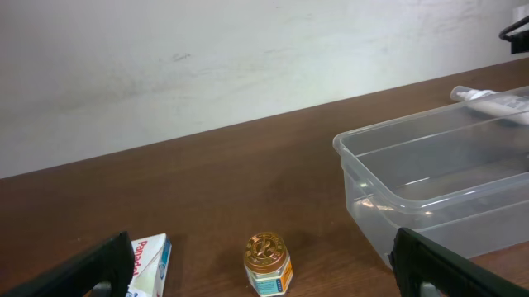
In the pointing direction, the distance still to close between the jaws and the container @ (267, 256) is 9.9 cm.
